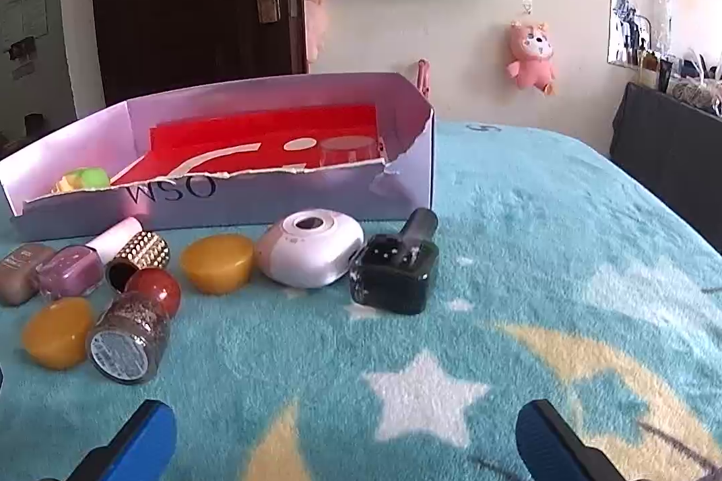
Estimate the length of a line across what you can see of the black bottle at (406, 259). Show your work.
Real span: about 3.1 cm
Edges: (362, 248), (434, 267)
Span in pixels = sqrt((434 - 362)^2 + (267 - 248)^2) = 74 px
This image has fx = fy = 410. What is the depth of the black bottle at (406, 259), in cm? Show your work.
Depth = focal length * real span / span in pixels = 410 * 3.1 / 74 = 17.2 cm
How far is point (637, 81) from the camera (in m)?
1.074
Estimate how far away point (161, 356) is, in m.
0.144
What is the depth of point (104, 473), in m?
0.069
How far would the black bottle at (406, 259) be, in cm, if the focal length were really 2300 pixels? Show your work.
Depth = focal length * real span / span in pixels = 2300 * 3.1 / 74 = 96.4 cm
